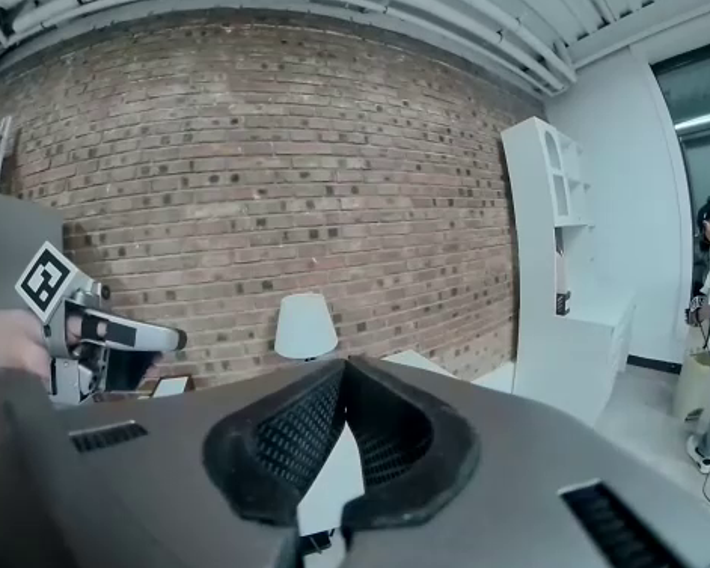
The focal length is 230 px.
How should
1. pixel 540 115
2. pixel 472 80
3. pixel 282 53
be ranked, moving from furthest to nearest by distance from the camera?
pixel 540 115, pixel 472 80, pixel 282 53

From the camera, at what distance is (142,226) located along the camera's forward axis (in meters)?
0.63

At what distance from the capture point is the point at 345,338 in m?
0.98

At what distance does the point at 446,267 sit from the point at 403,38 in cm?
140.8

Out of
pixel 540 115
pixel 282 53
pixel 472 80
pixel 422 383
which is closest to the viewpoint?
pixel 422 383

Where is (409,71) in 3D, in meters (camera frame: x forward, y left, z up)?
(0.921, -0.318, 1.166)

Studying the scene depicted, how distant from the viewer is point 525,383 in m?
1.35

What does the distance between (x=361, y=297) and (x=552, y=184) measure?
124.9 centimetres

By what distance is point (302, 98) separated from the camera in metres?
0.76

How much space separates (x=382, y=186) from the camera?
94.6 centimetres

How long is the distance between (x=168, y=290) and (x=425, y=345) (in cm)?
116.1

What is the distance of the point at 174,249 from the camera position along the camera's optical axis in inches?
27.12

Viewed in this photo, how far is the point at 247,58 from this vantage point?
0.64 meters

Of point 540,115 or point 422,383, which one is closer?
point 422,383

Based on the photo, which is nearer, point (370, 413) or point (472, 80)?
point (370, 413)

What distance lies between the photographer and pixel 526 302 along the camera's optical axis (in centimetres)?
127.7

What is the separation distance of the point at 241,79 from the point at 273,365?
1.20 meters

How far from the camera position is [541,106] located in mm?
1469

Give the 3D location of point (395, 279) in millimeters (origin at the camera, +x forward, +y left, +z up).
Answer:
(1027, -184, 18)

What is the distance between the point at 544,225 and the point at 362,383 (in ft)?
4.92

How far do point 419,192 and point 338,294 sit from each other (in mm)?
624

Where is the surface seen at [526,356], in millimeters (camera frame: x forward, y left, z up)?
(1321, -1132, -517)

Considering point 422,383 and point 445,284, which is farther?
point 445,284
